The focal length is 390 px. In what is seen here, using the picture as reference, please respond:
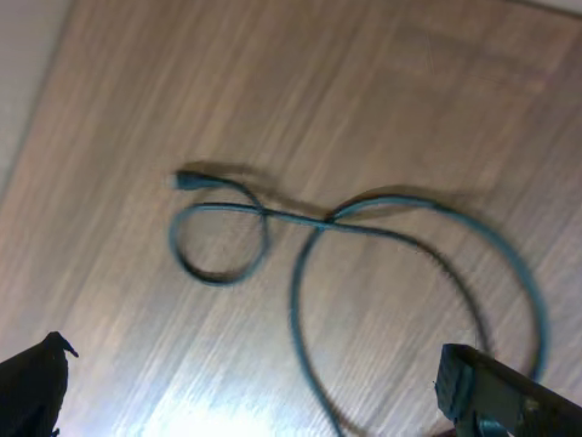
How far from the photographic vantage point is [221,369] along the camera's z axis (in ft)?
1.018

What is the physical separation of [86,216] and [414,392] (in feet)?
0.998

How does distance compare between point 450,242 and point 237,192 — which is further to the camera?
point 237,192

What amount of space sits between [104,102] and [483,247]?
0.324 m

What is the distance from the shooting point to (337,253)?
11.28 inches

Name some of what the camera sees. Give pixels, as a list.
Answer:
- separate cord [360, 231]

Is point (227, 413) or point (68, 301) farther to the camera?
point (68, 301)

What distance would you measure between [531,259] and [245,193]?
196mm

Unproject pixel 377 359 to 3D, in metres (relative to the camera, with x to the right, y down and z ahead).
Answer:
(0.060, 0.098, 0.279)

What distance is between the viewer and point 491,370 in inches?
3.20

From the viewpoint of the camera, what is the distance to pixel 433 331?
27.0 cm

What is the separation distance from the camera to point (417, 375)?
273 mm

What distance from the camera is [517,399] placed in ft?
0.240

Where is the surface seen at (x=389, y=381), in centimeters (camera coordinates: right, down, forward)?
(6.8, 11.3, 27.7)

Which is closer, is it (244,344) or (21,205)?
(244,344)

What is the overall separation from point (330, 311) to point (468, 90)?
0.575ft

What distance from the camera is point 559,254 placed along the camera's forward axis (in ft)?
0.827

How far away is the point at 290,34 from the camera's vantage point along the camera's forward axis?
0.968 ft
